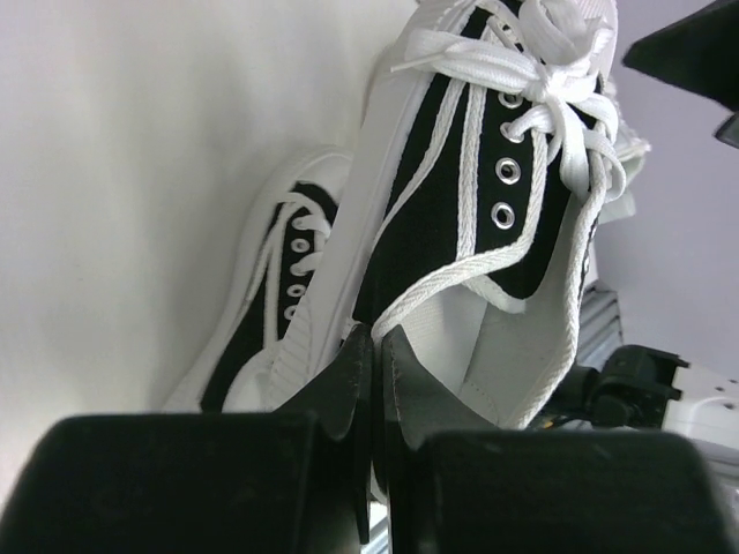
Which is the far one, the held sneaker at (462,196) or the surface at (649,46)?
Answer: surface at (649,46)
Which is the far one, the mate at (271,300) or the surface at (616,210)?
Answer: surface at (616,210)
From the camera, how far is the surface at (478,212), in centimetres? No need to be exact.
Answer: 14
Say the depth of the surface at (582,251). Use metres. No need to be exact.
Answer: 0.15
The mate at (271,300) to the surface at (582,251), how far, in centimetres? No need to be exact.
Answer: 15
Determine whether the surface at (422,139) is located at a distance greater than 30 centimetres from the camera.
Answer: No.
